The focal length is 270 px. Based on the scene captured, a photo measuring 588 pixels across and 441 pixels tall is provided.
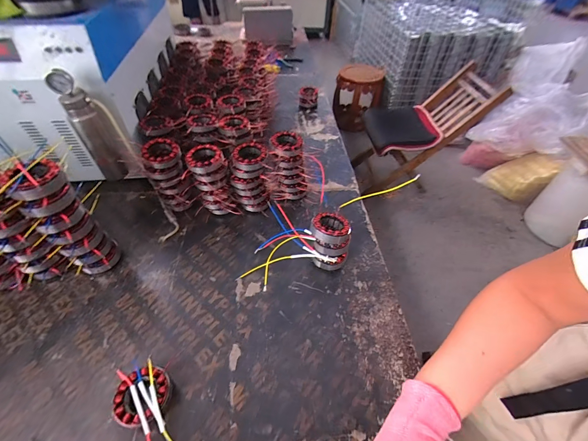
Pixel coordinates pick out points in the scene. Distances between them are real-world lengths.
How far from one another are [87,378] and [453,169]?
192.5 cm

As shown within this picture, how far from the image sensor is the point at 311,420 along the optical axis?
47.2 centimetres

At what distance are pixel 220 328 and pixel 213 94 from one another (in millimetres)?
757

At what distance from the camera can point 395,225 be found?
4.834 ft

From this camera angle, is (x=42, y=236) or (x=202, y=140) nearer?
(x=42, y=236)

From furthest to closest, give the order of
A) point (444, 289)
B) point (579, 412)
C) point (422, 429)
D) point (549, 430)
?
point (444, 289), point (549, 430), point (579, 412), point (422, 429)

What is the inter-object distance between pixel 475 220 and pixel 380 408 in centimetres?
139.4

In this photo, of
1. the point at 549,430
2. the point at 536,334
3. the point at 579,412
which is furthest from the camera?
the point at 549,430

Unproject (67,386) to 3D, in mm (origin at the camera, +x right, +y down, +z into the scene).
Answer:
(-412, 303, 501)

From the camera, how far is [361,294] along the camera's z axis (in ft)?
2.073

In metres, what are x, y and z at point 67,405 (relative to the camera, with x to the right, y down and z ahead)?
(-0.397, 0.324, 0.482)

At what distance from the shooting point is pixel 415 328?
1098mm

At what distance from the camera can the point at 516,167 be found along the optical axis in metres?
1.567

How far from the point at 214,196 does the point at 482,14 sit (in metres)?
1.914

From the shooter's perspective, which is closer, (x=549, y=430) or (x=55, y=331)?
(x=549, y=430)

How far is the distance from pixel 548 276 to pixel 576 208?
1300 millimetres

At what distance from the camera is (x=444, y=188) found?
5.344 ft

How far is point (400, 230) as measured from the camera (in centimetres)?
145.5

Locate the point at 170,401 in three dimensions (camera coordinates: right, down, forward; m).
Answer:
(-0.216, 0.317, 0.482)

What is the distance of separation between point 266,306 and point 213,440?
0.242 m

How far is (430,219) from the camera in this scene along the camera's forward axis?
152.7 centimetres

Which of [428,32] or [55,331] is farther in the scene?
[428,32]

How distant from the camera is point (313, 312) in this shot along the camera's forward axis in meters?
0.603
